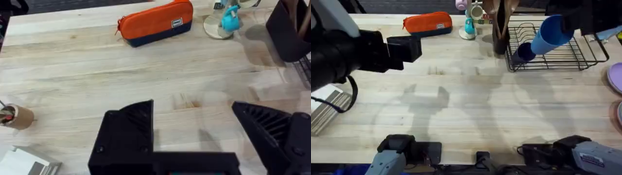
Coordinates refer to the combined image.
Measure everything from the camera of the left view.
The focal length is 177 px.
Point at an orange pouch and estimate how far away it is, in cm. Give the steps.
Position in the image: (155, 22)
Edges: (121, 34), (193, 12)
Apparent span = √((193 − 121)² + (34 − 12)²) = 75 px
Real span ≈ 23.1 cm
Distance from the camera = focal length × real span / apparent span = 177 × 23.1 / 75 = 54.5 cm
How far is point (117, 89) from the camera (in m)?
0.53
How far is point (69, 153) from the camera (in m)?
0.46
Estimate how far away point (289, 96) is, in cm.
48.8
